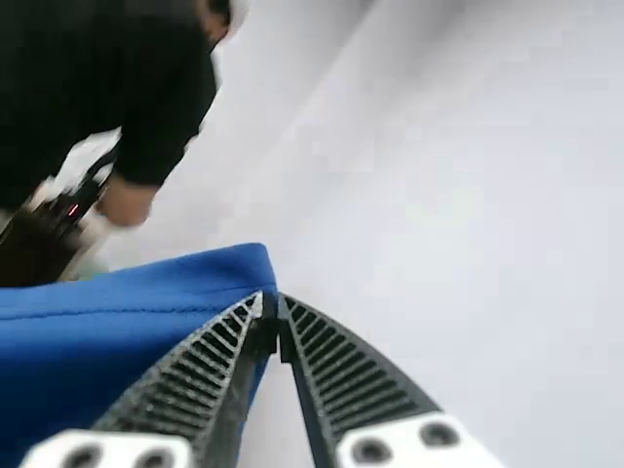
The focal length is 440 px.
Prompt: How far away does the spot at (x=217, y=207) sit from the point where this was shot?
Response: 1.6 metres.

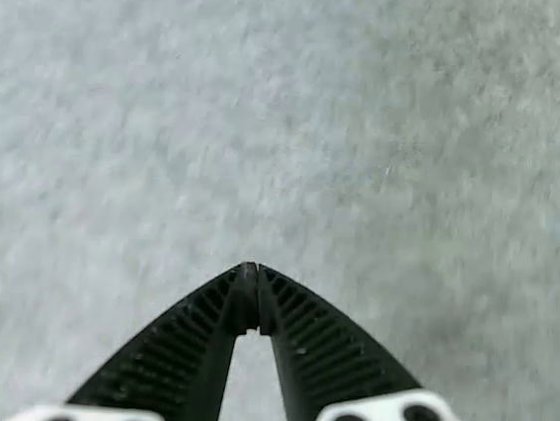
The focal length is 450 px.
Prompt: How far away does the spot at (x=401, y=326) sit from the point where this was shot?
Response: 0.3 metres.

